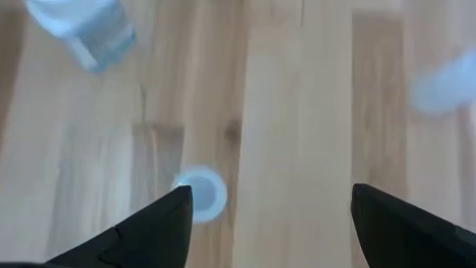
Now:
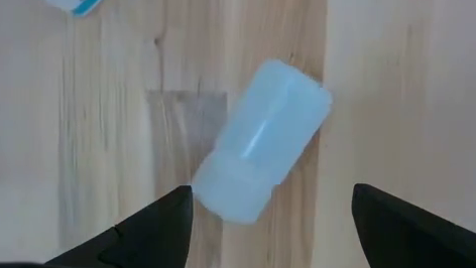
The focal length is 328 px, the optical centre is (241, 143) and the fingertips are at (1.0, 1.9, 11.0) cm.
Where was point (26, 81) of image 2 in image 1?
[45, 110]
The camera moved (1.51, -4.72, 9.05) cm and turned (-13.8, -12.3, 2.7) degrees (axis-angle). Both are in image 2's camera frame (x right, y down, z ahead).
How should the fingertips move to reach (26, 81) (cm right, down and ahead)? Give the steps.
Same point in image 1: (45, 110)
Lens distortion: small
Corrected for the turn = (45, 110) rotated by (13.8, 12.3, -2.7) degrees = (121, 41)
Shift in x = 121 − 26 = 95 px
Pixels from centre = 121 − 241 = -120 px
Depth = (focal length × move right − pixels from centre × move ahead) / shift = (328 × 1.51 − (-120) × 9.05) / 95 = (495.28 − (-1086)) / 95 = 1581.28 / 95 = 16.6 cm
Right of the camera = (x − centre x) × depth / focal length = (26 − 241) × 16.6 / 328 = -10.9 cm
Down from the camera = (y − centre y) × depth / focal length = (81 − 143) × 16.6 / 328 = -3.1 cm
From the fingertips = (right, down, depth) − fingertips = (-10.9, -3.1, 16.6) − (1.0, 1.9, 11.0) = (-11.9, -5.0, 5.6) cm
Between the fingers? no
